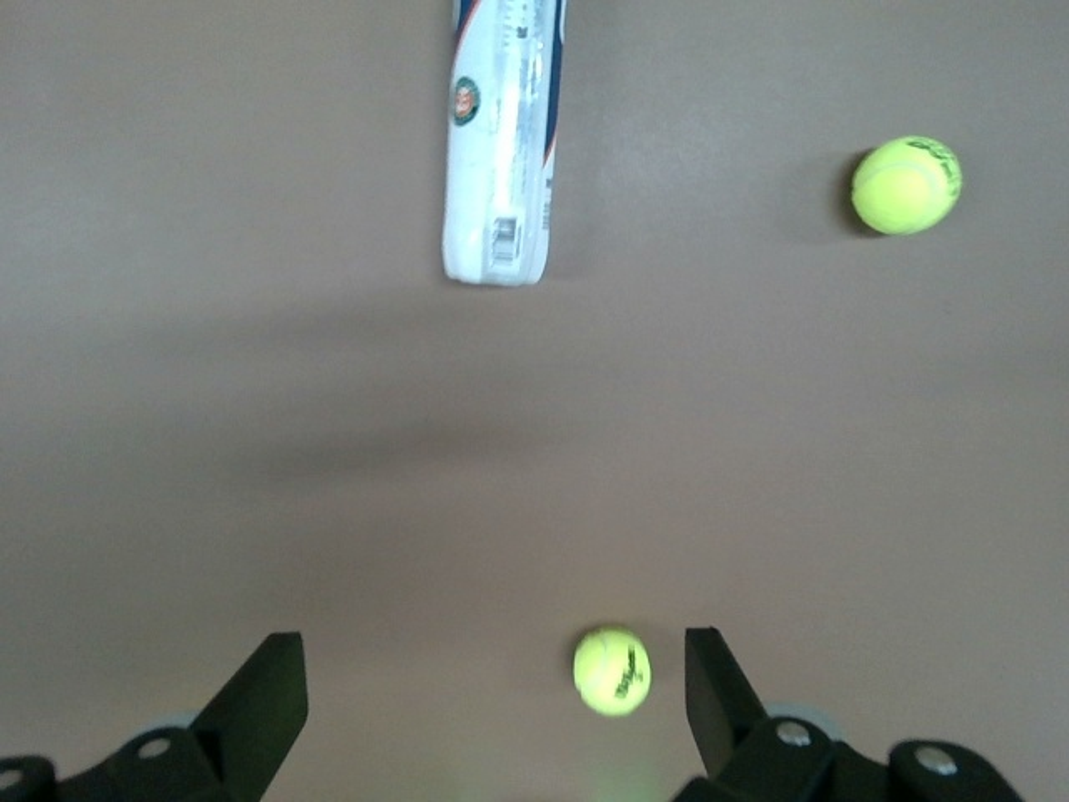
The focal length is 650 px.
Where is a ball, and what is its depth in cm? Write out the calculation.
Position in the image: (907, 182)
Endpoints: (886, 145), (928, 228)
Size in pixels = sqrt((928 - 886)^2 + (228 - 145)^2) = 93 px
True size: about 6.6 cm
Depth = focal length * true size / size in pixels = 650 * 6.6 / 93 = 46.1 cm
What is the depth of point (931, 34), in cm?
45.8
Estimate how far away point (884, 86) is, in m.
0.467
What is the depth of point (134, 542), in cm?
56.4
